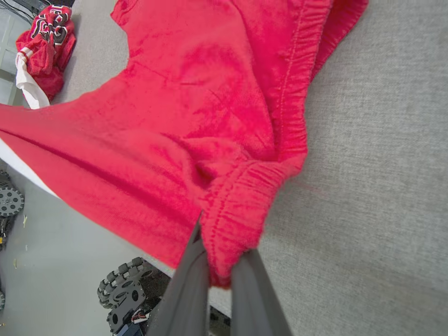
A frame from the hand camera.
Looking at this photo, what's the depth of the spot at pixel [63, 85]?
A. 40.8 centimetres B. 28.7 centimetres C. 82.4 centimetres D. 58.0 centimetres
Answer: A
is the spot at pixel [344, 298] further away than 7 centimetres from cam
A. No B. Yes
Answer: B
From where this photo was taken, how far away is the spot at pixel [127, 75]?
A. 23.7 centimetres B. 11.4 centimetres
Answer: A
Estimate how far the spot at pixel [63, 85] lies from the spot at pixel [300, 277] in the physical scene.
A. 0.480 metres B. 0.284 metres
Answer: A
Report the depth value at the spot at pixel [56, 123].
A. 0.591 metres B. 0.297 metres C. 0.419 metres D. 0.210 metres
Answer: D
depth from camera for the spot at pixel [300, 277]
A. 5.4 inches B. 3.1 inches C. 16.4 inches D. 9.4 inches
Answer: A
